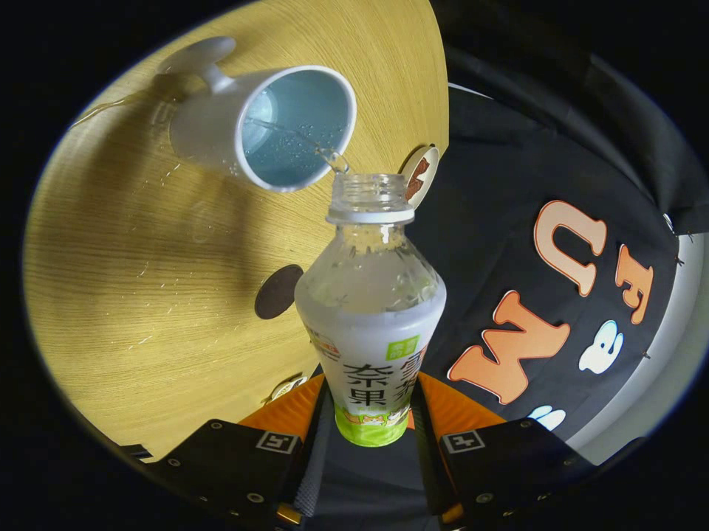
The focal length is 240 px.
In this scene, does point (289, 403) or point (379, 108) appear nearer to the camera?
point (289, 403)

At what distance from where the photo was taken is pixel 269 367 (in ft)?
1.62

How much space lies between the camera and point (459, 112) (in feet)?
2.40

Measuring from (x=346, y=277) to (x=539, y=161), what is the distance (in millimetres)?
985

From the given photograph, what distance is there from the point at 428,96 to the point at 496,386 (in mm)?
905

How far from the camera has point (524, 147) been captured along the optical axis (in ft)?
2.12

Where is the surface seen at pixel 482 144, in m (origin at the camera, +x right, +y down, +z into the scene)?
(0.459, -0.526, 0.696)

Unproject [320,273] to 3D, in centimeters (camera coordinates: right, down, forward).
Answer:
(-1.2, 0.4, 8.8)

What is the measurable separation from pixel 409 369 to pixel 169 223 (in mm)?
217

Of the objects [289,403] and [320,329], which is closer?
[320,329]

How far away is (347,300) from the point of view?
0.08 m

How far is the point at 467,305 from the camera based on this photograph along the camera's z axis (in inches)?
24.66

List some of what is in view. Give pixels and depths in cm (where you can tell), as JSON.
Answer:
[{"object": "table", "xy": [138, 295]}, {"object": "cup", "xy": [264, 125]}, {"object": "bottle", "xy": [371, 324], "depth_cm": 7.5}]

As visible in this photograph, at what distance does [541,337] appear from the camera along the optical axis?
54.2cm

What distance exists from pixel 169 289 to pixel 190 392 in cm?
24.0

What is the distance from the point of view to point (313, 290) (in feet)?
0.28

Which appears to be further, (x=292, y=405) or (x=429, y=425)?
(x=292, y=405)

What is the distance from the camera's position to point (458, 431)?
0.07m
